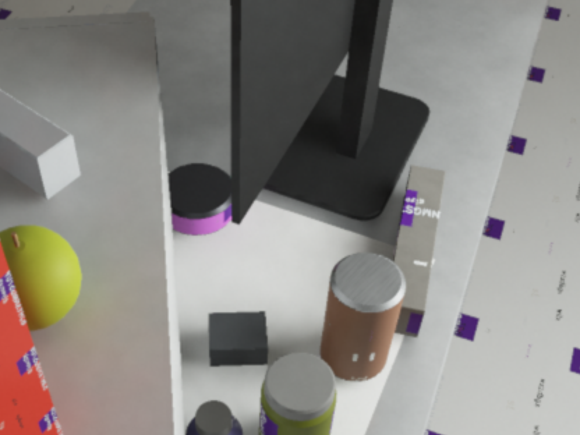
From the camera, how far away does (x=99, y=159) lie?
0.578 meters

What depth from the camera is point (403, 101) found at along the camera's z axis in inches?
42.90

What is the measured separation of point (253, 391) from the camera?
0.809 meters

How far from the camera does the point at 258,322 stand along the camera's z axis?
0.827m

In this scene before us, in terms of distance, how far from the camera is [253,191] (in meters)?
0.756

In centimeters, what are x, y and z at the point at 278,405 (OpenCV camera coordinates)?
(-0.9, 15.0, 67.8)

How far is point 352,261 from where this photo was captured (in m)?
0.765

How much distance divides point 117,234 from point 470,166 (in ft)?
1.951

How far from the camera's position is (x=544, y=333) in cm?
173.6

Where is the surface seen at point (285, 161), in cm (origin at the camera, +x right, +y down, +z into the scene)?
(-0.6, -6.6, 100.9)

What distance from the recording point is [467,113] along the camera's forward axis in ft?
3.590

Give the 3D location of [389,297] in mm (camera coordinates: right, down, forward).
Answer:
(85, 69, 740)

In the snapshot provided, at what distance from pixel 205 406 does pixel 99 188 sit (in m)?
0.220

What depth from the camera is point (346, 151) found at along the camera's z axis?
1.013 metres

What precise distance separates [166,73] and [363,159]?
0.294m
